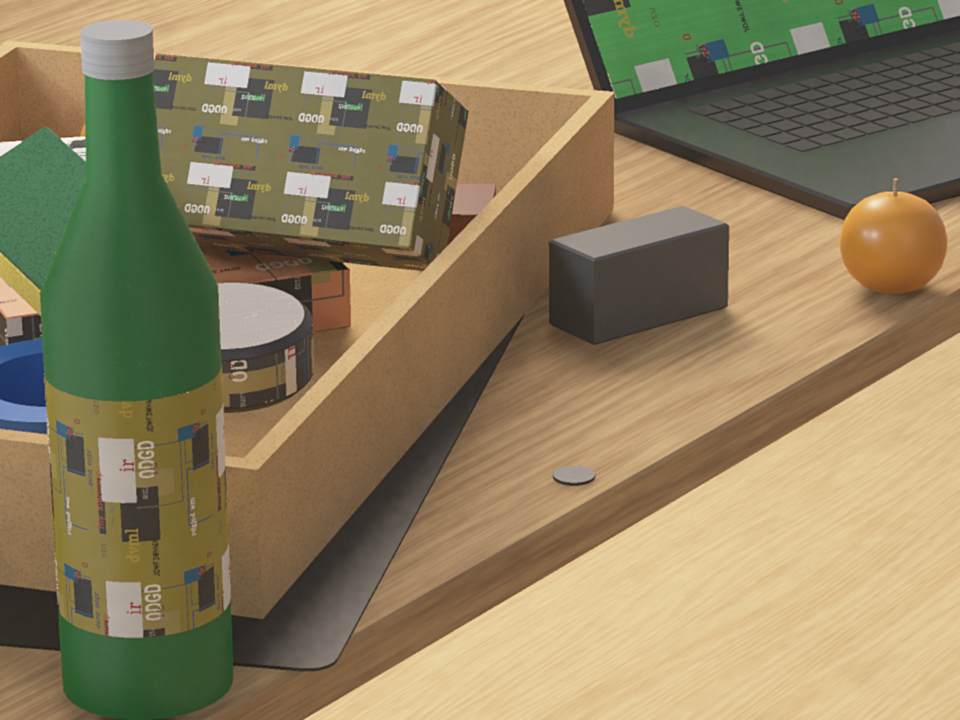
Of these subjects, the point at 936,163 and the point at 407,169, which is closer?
the point at 407,169

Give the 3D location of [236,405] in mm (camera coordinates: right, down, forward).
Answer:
(-119, 22, 1743)

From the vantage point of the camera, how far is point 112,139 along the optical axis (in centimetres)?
147.8

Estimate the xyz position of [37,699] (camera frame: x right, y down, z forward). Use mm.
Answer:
(-196, 150, 1575)

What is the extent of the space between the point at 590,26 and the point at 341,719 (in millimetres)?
1379

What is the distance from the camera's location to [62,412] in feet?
4.958

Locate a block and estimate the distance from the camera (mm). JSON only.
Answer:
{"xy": [638, 274], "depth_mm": 1971}

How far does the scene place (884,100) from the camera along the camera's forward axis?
2.342m

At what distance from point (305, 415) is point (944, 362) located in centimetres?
284.8

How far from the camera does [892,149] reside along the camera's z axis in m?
2.247

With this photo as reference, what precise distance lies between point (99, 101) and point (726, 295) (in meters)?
0.623

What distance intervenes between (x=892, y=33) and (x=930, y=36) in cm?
3.4

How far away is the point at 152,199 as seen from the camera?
1.489 meters

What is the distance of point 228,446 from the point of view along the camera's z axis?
1828 millimetres

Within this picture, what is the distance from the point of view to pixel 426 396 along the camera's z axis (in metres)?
1.851

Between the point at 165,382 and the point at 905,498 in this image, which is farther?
the point at 905,498

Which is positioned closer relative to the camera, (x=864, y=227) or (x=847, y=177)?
(x=864, y=227)

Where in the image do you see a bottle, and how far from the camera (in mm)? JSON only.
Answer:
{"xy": [135, 416], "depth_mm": 1499}

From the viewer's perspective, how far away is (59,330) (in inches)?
58.93
